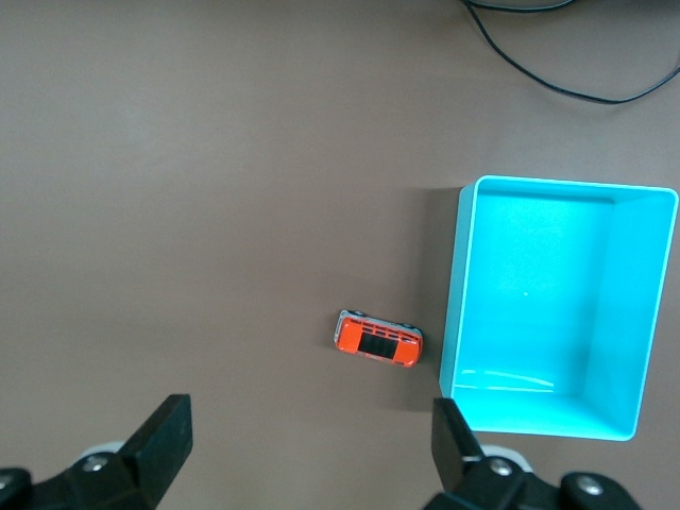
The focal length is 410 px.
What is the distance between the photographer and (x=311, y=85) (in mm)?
561

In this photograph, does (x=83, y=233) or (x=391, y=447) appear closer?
(x=83, y=233)

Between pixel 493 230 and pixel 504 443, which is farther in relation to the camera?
pixel 504 443

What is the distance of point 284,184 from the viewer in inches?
22.86

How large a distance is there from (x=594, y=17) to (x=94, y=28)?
675 mm

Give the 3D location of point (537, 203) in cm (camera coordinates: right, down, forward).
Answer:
(27.3, -7.5, 57.5)

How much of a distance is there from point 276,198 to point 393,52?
255mm

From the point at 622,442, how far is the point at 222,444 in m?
0.616

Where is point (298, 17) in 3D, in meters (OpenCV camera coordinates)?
(-0.060, -0.322, 0.549)

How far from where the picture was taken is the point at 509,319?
0.599 m

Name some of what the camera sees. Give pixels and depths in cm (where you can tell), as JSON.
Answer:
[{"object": "cable", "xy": [534, 78]}, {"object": "box", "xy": [459, 288], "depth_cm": 52.7}, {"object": "bus", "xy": [379, 340], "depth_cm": 55.6}]

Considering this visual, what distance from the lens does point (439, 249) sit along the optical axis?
1.939 ft

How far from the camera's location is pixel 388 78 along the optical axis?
559mm

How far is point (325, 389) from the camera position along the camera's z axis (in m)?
0.623

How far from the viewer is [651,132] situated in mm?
564

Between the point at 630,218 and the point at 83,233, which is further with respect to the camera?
the point at 83,233

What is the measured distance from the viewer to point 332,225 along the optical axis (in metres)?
0.588

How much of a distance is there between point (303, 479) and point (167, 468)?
1.930 feet
